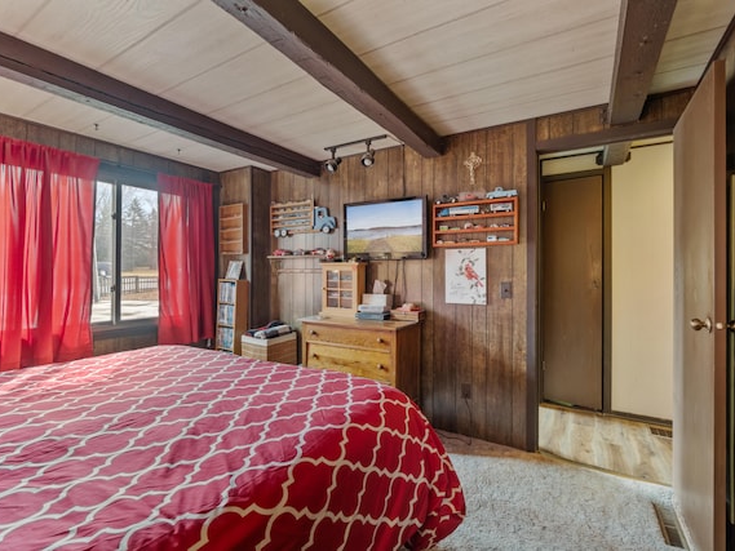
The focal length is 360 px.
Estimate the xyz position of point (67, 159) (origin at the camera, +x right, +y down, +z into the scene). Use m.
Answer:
(-2.25, -0.88, 2.73)

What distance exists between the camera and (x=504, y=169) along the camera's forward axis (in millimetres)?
2577

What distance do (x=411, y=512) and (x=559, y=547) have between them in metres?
0.83

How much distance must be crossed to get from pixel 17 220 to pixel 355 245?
240 cm

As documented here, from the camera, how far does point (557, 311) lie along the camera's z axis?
3.34 metres

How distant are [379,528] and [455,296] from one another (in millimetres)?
1821

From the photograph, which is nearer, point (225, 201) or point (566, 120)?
point (566, 120)

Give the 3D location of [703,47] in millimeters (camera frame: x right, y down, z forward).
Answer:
(1581, -1076, 1645)

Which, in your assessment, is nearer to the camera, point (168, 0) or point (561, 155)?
point (168, 0)

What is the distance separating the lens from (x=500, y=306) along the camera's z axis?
102 inches

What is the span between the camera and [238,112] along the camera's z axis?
242 centimetres

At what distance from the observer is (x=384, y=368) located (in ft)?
8.44

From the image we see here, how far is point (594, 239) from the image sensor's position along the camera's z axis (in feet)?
10.4

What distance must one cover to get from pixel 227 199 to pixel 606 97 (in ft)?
11.0

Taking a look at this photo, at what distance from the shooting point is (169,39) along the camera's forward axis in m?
1.64

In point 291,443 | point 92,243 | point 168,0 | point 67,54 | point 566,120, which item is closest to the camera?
point 291,443

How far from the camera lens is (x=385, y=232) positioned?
9.86 feet

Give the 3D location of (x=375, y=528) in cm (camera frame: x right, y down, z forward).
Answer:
(3, 83, 117)

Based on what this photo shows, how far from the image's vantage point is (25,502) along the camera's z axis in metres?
0.81

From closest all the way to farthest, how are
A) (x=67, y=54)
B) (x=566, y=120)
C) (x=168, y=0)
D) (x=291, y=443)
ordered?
(x=291, y=443), (x=168, y=0), (x=67, y=54), (x=566, y=120)

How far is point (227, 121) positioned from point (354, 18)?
4.73 feet

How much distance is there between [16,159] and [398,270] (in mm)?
2822

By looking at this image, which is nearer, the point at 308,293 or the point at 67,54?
the point at 67,54
